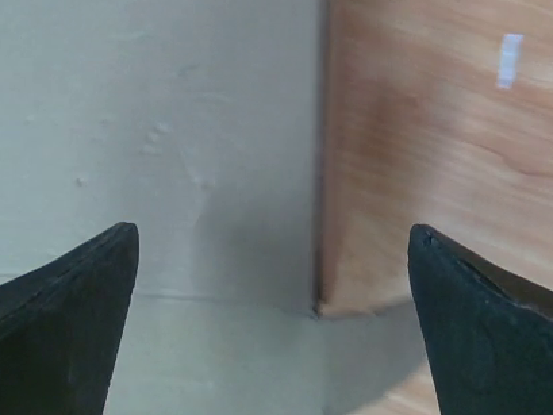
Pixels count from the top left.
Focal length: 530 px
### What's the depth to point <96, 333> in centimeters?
11.8 centimetres

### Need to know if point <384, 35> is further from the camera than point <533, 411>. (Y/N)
Y

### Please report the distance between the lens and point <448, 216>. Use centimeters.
25.8 centimetres

